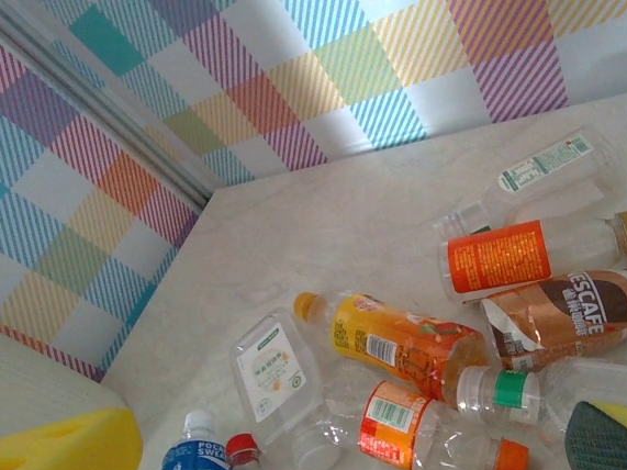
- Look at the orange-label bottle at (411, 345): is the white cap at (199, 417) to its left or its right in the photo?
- Left.
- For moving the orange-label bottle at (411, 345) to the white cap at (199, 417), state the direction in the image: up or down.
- Down.
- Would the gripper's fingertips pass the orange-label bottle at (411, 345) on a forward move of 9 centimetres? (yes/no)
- No.
